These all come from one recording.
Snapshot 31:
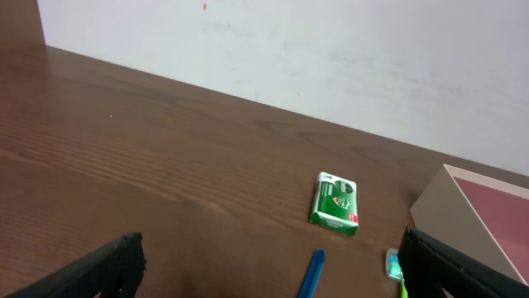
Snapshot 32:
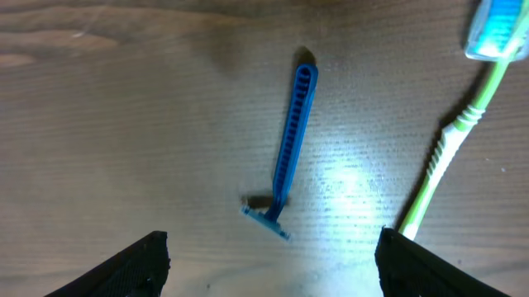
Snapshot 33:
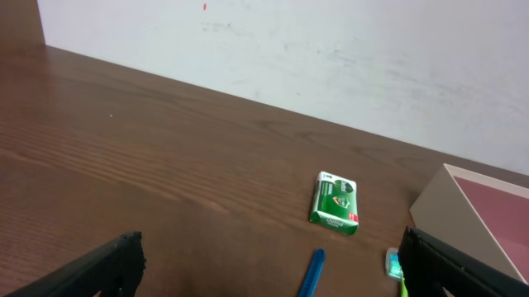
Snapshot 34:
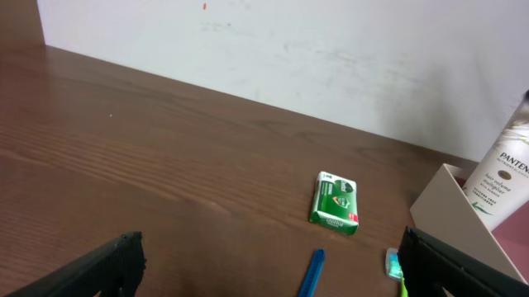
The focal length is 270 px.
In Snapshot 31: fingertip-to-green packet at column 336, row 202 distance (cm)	26.6
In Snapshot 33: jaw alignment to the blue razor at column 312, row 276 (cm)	4.7 to the right, then 16.4 down
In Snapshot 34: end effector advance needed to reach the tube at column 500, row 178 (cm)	17.8
